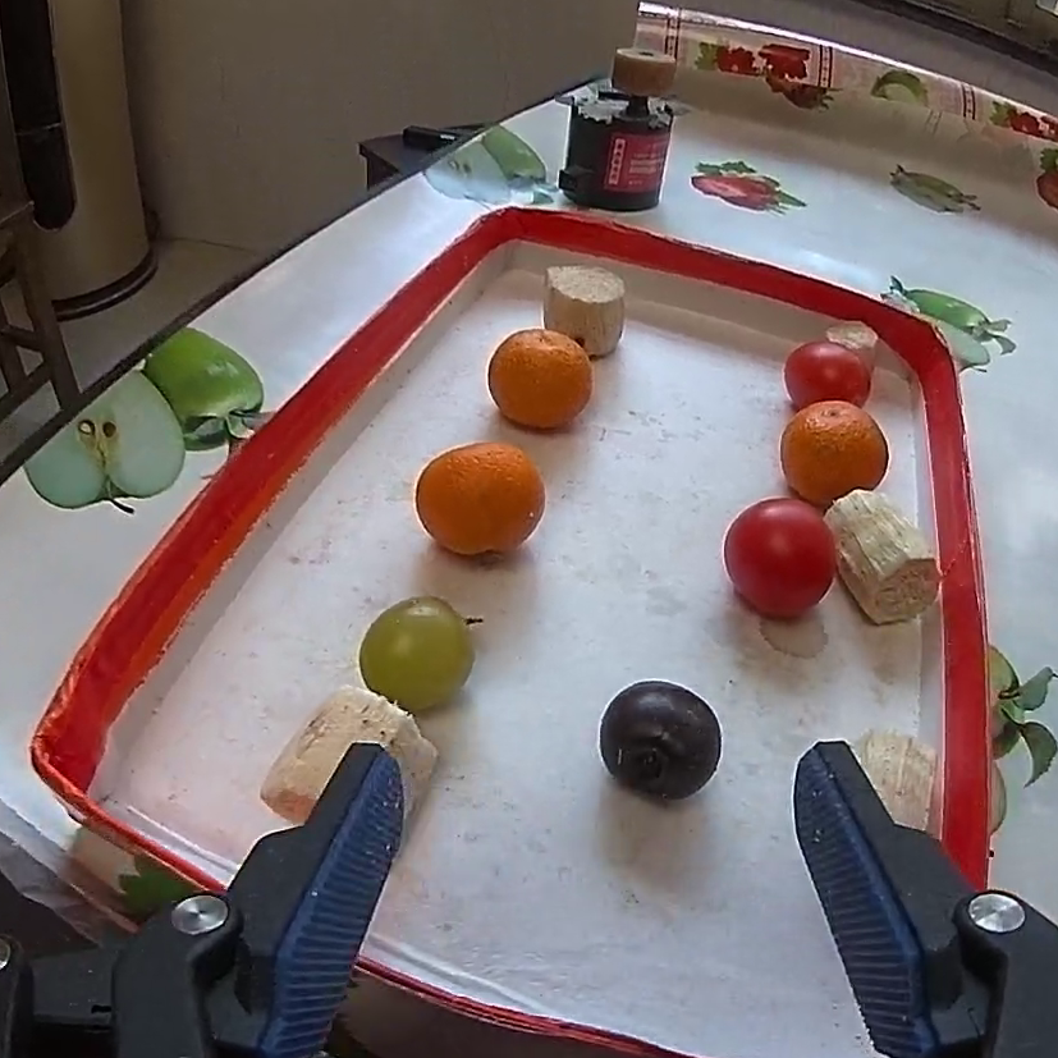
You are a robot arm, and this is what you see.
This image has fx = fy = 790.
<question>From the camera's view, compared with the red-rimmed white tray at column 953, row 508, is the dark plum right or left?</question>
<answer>left</answer>
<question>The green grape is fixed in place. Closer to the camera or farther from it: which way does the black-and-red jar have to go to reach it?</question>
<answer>closer</answer>
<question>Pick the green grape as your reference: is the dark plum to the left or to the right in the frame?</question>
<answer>right</answer>
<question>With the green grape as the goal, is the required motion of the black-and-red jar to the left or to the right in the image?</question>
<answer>left</answer>
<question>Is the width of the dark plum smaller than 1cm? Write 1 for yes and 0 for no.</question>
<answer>0</answer>
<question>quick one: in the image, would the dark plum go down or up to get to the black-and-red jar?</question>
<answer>up</answer>
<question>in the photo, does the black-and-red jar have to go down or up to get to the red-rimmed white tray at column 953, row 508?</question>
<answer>down</answer>
